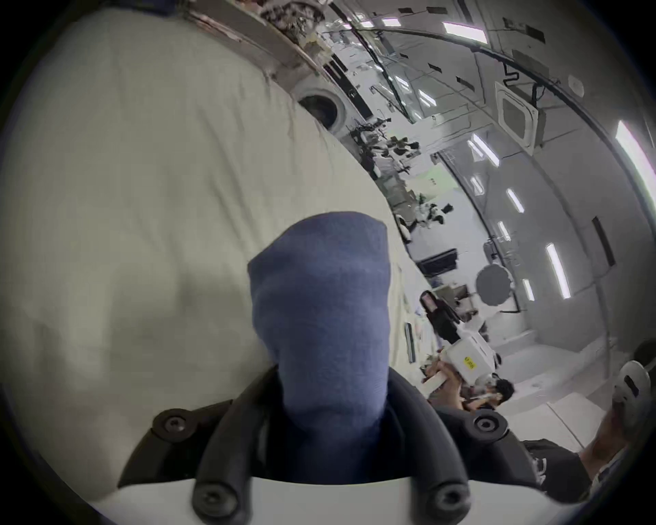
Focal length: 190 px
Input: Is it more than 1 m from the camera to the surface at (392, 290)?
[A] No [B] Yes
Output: [A]
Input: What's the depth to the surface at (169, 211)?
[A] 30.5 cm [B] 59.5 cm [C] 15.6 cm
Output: [C]
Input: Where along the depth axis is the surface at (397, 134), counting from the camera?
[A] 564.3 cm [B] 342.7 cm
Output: [A]
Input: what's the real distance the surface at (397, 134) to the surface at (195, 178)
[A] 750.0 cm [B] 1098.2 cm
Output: [A]
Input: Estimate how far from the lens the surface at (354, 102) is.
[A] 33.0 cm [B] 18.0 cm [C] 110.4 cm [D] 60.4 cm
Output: [C]
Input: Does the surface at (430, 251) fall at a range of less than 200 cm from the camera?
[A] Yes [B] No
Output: [B]
